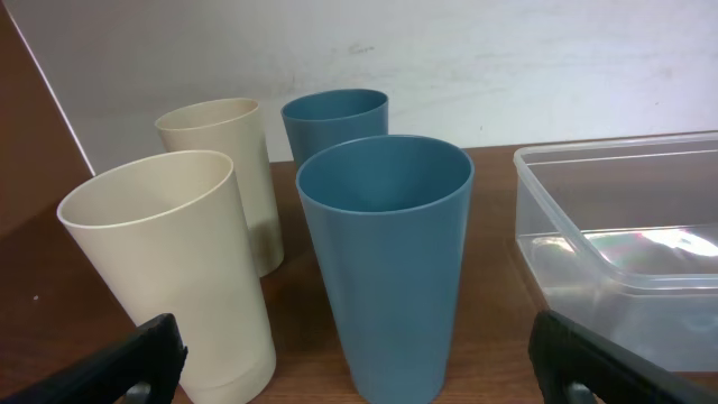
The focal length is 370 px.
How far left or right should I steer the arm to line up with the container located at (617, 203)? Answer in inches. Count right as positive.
10.2
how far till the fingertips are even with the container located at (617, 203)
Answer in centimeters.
25.7
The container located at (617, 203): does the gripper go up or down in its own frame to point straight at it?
down
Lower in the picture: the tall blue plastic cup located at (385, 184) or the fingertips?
the fingertips
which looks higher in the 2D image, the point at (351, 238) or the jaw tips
the point at (351, 238)
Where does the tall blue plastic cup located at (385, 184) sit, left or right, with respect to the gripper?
right
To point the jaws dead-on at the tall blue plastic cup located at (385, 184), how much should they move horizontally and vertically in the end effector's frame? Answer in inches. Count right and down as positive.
[0.7, 0.9]
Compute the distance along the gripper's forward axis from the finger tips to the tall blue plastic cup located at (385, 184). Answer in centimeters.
15.1
